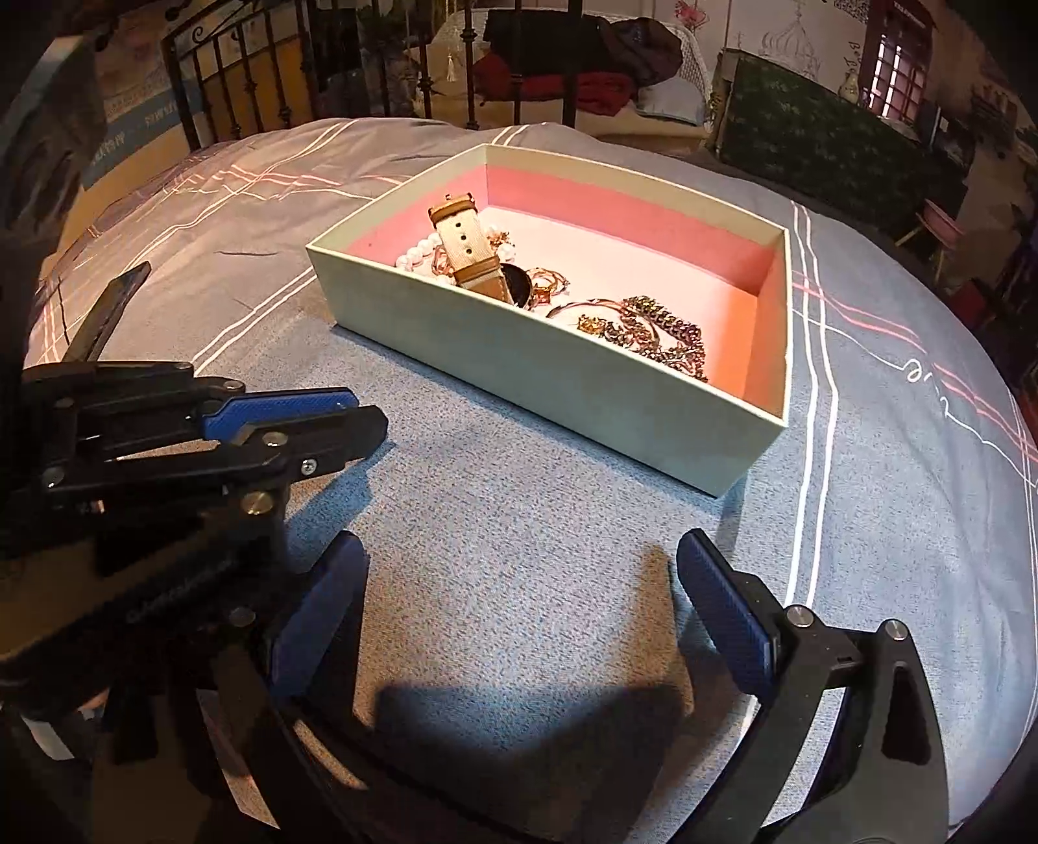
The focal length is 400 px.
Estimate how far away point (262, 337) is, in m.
0.190
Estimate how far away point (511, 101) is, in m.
1.061
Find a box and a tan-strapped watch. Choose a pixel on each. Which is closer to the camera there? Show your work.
Box: at (621, 232), depth ≈ 22.7 cm
Tan-strapped watch: at (473, 259), depth ≈ 13.8 cm
Depths: 13.8 < 22.7
Closer to the camera: tan-strapped watch
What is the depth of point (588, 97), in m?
1.030
